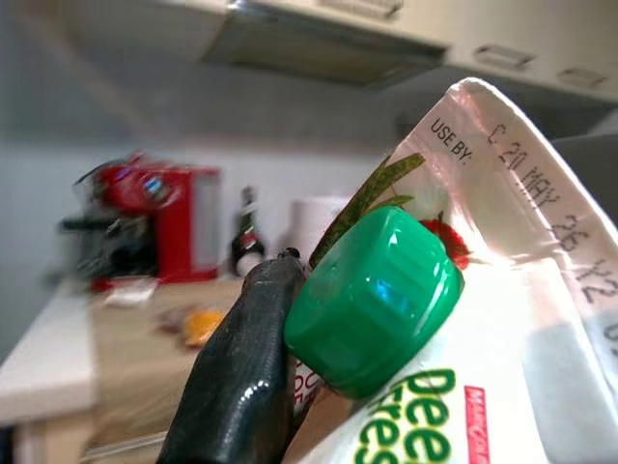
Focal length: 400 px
<question>What's the z-distance of the green screw cap at column 375, row 299 from the camera in m? No need to be exact.</question>
<answer>0.06</answer>
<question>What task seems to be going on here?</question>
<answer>Handling or opening a carton's cap</answer>
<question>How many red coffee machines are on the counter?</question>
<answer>One</answer>
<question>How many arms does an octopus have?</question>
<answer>Eight arms</answer>
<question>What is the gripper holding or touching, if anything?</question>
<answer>It is gripping a green plastic cap on a printed carton.</answer>
